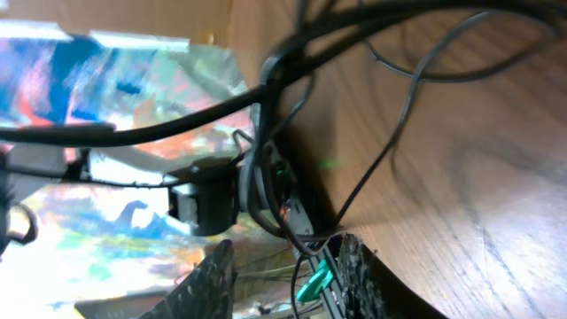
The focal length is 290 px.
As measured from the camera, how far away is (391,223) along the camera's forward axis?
24.4 centimetres

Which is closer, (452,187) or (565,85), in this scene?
(565,85)

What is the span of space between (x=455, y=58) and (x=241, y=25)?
56.9cm

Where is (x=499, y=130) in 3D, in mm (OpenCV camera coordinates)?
(122, -16, 160)

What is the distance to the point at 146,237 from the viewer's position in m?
1.345

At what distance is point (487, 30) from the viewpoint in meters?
0.162

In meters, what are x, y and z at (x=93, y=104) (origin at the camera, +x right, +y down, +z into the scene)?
(-0.546, -0.158, 0.830)

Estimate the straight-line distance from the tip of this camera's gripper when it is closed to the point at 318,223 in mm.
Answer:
243

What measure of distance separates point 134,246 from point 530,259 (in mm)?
1522

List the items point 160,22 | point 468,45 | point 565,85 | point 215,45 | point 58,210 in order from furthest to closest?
point 58,210 > point 215,45 > point 160,22 > point 468,45 > point 565,85

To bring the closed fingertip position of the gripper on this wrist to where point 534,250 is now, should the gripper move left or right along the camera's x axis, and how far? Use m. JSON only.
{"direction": "right", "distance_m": 0.131}

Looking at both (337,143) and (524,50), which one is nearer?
(524,50)

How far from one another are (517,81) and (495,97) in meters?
0.013

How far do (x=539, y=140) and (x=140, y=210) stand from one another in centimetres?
132.7

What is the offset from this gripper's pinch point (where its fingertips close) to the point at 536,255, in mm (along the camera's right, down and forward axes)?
(132, 15, 52)

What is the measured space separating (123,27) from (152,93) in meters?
0.200

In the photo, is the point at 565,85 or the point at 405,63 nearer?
the point at 565,85

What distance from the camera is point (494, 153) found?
0.162 meters

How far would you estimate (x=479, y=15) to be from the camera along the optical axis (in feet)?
0.543

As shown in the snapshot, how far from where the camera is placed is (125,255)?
1394 millimetres

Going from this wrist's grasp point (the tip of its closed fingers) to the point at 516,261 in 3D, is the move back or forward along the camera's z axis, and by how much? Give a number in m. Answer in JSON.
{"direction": "forward", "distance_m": 0.061}

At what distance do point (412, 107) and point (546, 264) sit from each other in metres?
0.122

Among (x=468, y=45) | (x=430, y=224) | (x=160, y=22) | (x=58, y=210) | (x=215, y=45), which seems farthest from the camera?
(x=58, y=210)

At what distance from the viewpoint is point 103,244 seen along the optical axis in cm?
129.3

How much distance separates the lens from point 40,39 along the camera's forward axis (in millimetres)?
693

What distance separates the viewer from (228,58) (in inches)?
33.94

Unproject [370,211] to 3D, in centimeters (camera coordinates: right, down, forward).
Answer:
(8.4, 4.9, 26.8)
